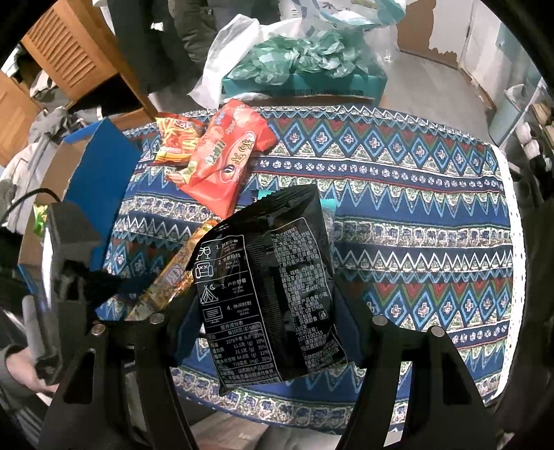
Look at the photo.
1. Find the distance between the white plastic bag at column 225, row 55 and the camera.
It's about 34.8 cm away.
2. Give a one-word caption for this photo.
Packets
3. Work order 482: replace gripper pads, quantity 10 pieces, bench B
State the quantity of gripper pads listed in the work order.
The work order lists 10 pieces.
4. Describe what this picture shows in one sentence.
A black gripper is over a black packet with white print, on a blue patterned surface with other packets, while plastic bags and assorted household items lie around it.
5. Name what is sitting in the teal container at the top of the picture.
Green plastic bags
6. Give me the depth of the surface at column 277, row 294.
I'd estimate 9.6 cm.
